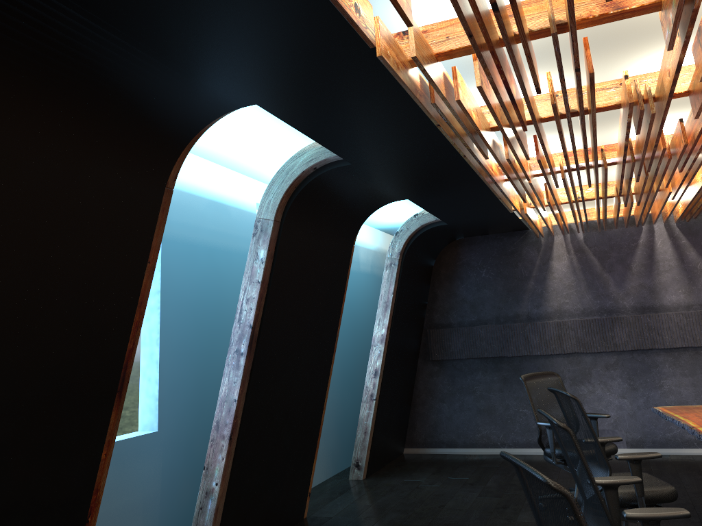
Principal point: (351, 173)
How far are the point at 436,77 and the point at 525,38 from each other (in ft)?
1.88

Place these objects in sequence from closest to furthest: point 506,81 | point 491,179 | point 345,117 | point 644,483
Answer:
point 506,81, point 345,117, point 644,483, point 491,179

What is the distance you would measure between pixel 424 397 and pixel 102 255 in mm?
6839

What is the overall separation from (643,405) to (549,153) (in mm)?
4971

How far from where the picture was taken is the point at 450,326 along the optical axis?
9.02m

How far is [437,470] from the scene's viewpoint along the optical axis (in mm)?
7595

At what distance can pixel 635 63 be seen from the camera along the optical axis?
4.58 m

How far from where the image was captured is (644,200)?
6638 mm

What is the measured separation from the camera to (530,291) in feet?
28.5

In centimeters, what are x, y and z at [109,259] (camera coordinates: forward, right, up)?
(328, -132, -47)

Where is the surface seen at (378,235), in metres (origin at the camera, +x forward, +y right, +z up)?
(10.91, 0.50, -1.13)

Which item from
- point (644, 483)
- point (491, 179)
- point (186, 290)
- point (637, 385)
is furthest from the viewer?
point (637, 385)

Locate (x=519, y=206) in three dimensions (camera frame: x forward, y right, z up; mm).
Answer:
(6802, 1904, -380)

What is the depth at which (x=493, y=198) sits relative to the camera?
648 cm

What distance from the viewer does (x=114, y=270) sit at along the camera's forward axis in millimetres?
3327

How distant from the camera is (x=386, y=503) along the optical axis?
6266 millimetres

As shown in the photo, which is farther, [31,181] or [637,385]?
[637,385]

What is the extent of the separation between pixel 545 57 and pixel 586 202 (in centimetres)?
599

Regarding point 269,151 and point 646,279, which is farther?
point 646,279

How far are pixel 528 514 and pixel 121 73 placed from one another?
530cm

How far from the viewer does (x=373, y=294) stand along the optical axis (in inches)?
399

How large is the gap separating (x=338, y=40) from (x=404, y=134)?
1494mm

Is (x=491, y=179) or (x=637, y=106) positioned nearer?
(x=637, y=106)
